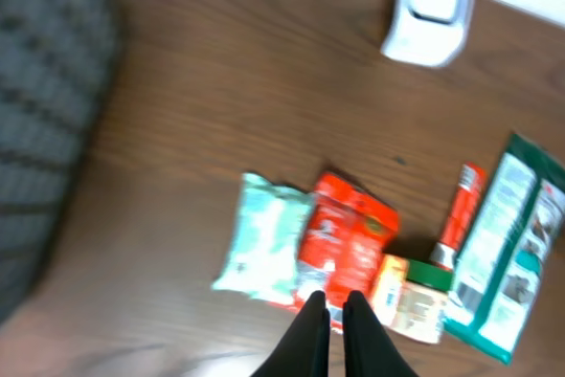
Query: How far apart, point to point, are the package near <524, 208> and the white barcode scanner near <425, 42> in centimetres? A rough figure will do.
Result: 27 centimeters
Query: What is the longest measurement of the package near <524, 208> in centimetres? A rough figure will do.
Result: 30 centimeters
